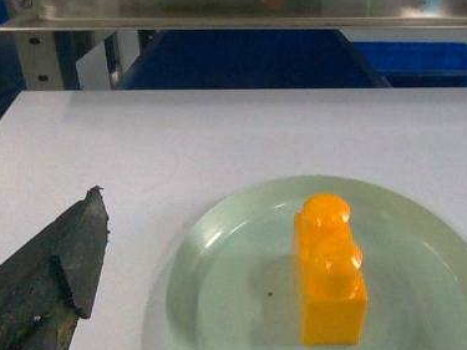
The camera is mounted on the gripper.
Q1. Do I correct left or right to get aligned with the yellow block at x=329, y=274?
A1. Right.

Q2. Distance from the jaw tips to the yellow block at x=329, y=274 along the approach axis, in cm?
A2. 10 centimetres.

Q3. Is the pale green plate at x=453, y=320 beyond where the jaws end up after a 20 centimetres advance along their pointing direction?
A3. Nope.

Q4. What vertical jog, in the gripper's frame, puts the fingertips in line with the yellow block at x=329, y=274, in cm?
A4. 12 centimetres down.

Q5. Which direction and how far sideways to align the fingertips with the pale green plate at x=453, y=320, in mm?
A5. 95 millimetres right.

